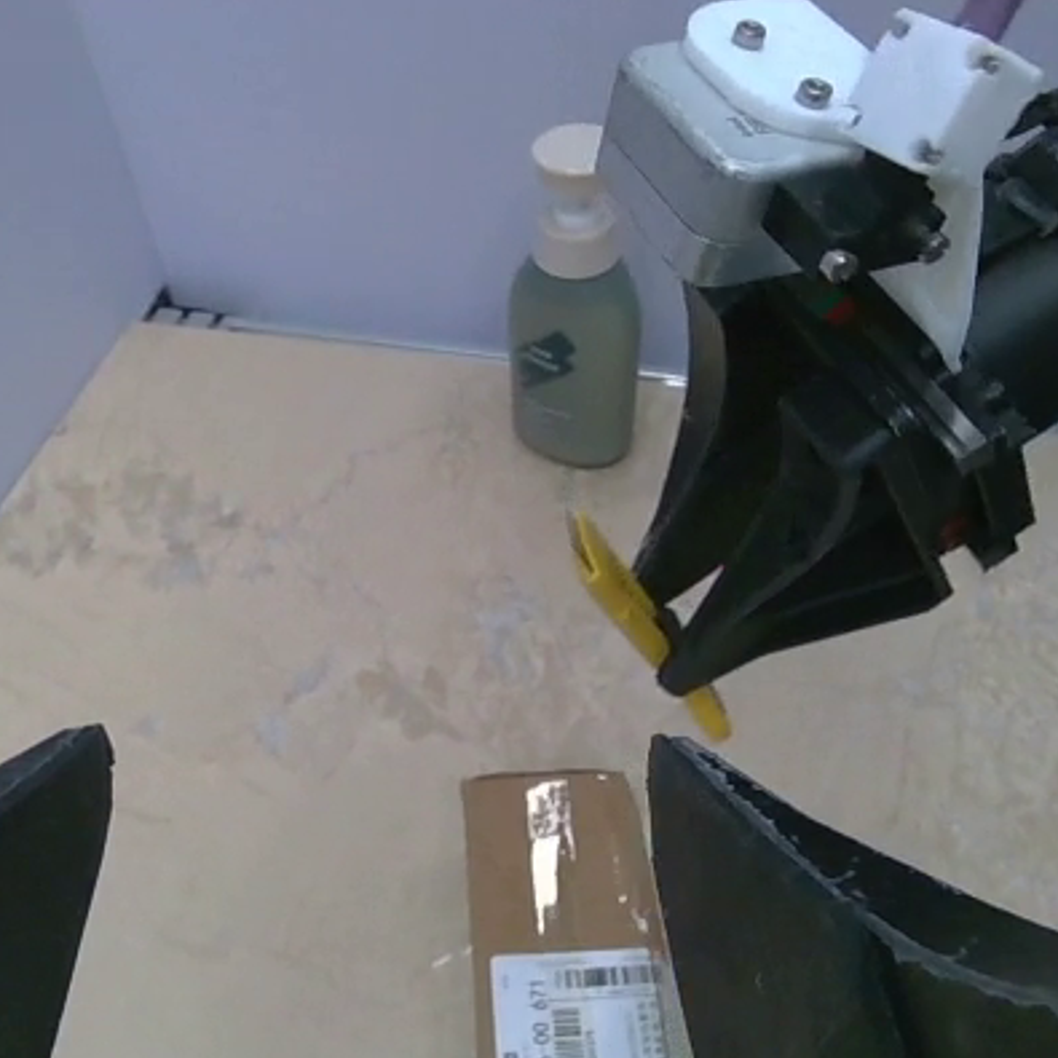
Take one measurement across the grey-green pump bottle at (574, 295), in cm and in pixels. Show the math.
Physical size ≈ 20.7 cm
Edge pixels: (574, 124), (574, 464)
Size in pixels = 464 - 124 = 340 px
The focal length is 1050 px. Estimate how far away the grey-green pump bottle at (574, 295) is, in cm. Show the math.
Depth = focal length · physical size / size in pixels = 1050 · 20.7 / 340 = 63.9 cm
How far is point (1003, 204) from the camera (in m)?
0.219
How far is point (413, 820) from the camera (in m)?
0.539
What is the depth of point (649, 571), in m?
0.299
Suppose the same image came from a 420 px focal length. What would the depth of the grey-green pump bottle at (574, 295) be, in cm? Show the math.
Depth = focal length · physical size / size in pixels = 420 · 20.7 / 340 = 25.6 cm
